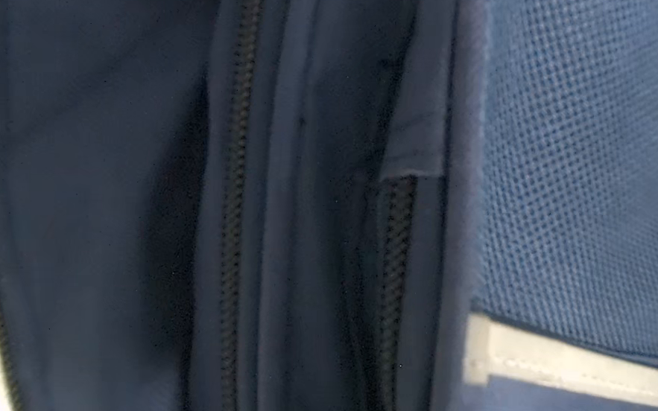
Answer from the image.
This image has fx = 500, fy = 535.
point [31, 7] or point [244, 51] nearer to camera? point [244, 51]
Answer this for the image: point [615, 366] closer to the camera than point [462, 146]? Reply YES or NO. NO
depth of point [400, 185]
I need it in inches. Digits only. 3.2
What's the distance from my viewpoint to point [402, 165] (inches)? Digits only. 3.2
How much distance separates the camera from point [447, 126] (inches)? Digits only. 3.0
